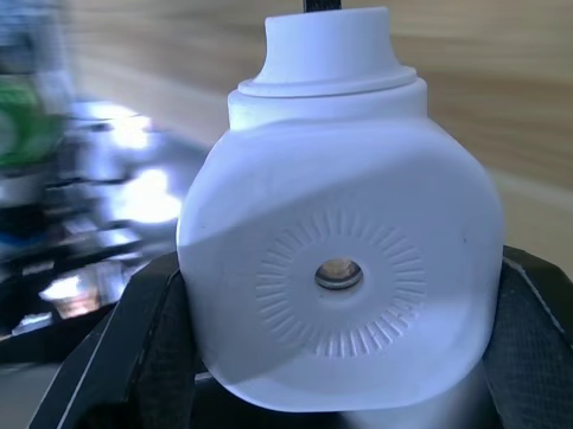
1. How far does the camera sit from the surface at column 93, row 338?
6.9cm
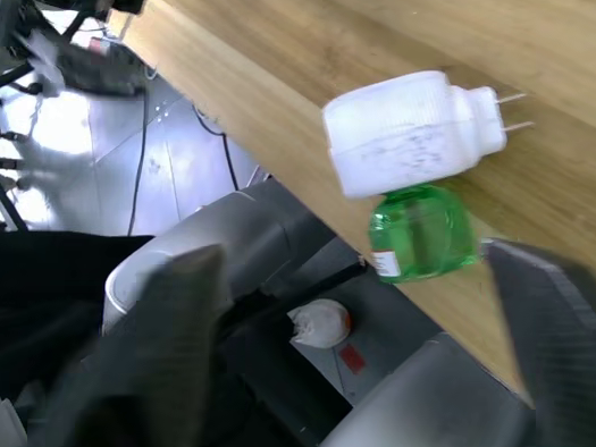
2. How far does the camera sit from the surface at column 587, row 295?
7.0cm
